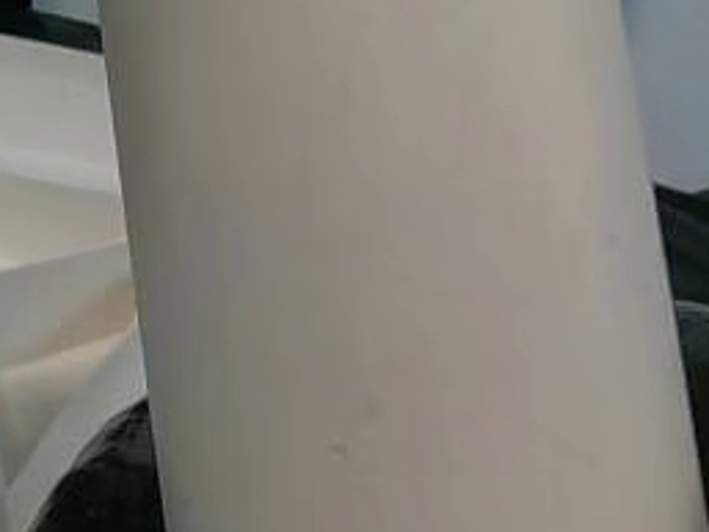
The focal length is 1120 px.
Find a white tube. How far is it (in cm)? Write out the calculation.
Location: (431, 483)
Edge pixels: (141, 304), (655, 233)
Apparent span = √((655 - 141)² + (304 - 233)²) = 519 px
Real span ≈ 3.1 cm
Distance = focal length × real span / apparent span = 1120 × 3.1 / 519 = 6.7 cm
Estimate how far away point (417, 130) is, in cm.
6.2
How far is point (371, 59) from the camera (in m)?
0.062
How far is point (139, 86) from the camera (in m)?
0.068
